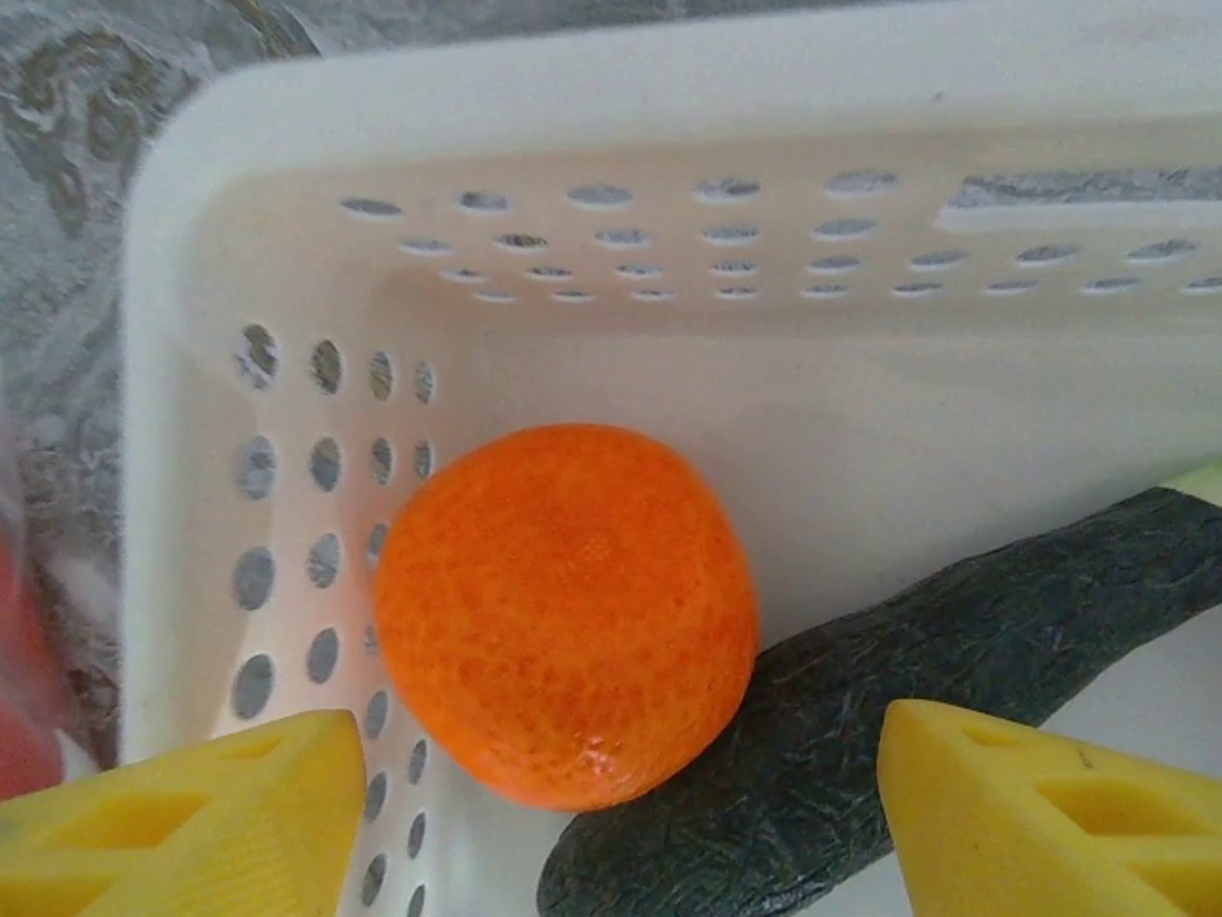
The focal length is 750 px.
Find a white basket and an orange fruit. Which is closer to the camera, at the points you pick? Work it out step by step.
White basket: at (892, 411), depth ≈ 14.2 cm
Orange fruit: at (566, 597), depth ≈ 10.8 cm
Depths: 10.8 < 14.2
Closer: orange fruit
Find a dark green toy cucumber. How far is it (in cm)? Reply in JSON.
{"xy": [770, 820], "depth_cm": 12.1}
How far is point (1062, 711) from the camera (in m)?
0.138
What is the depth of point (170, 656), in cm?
8.6
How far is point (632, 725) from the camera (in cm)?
10.9
